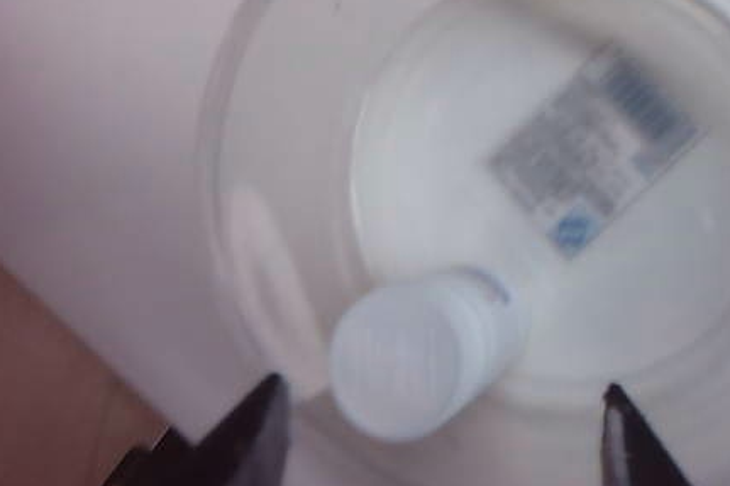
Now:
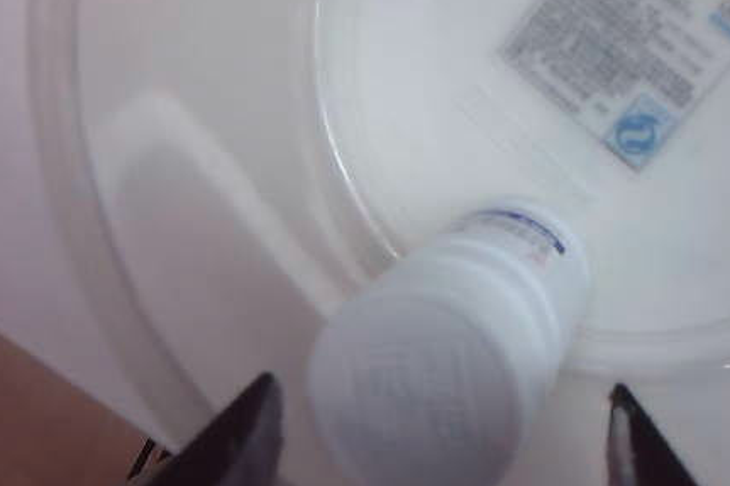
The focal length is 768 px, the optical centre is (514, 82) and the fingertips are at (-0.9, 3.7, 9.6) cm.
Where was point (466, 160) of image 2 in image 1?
[449, 234]
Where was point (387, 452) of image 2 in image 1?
[374, 394]
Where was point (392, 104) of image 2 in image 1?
[402, 188]
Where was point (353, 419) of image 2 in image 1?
[355, 372]
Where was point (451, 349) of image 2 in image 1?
[425, 334]
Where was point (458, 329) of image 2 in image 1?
[432, 321]
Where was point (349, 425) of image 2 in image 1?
[352, 371]
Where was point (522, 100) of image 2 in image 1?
[495, 198]
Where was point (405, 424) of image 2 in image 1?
[388, 378]
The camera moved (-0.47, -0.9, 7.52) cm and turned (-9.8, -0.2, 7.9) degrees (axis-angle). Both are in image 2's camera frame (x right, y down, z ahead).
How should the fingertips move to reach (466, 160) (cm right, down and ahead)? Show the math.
Same point in image 1: (449, 234)
Lens distortion: small
Corrected for the turn = (449, 234) rotated by (9.8, 0.2, -7.9) degrees = (465, 108)
Parallax in y = 108 − 160 = -52 px
Pixels from centre = 108 − 82 = 26 px
Depth = (focal length × move down − pixels from centre × move ahead) ÷ parallax = (768 × (-0.9) − 26 × 7.52) ÷ (-52) = (-691.2 − 195.52) ÷ (-52) = -886.72 ÷ (-52) = 17.1 cm
Right of the camera = (x − centre x) × depth ÷ focal length = (466 − 514) × 17.1 ÷ 768 = -1.1 cm
Down from the camera = (y − centre y) × depth ÷ focal length = (160 − 82) × 17.1 ÷ 768 = 1.7 cm
From the fingertips = (right, down, depth) − fingertips = (-1.1, 1.7, 17.1) − (-0.9, 3.7, 9.6) = (-0.2, -2.0, 7.5) cm
Would closing now pinch that exact spot? no
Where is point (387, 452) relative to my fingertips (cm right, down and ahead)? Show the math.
Same point in image 1: (374, 394)
Lens distortion: small
Corrected for the turn = (374, 394) rotated by (9.8, 0.2, -7.9) degrees = (417, 265)
Parallax in y = 265 − 452 = -187 px
Pixels from centre = 265 − 82 = 183 px
Depth = (focal length × move down − pixels from centre × move ahead) ÷ parallax = (768 × (-0.9) − 183 × 7.52) ÷ (-187) = (-691.2 − 1376.16) ÷ (-187) = -2067.36 ÷ (-187) = 11.1 cm
Right of the camera = (x − centre x) × depth ÷ focal length = (387 − 514) × 11.1 ÷ 768 = -1.8 cm
Down from the camera = (y − centre y) × depth ÷ focal length = (452 − 82) × 11.1 ÷ 768 = 5.3 cm
From the fingertips = (right, down, depth) − fingertips = (-1.8, 5.3, 11.1) − (-0.9, 3.7, 9.6) = (-0.9, 1.6, 1.5) cm
Would closing now pinch that exact spot? no
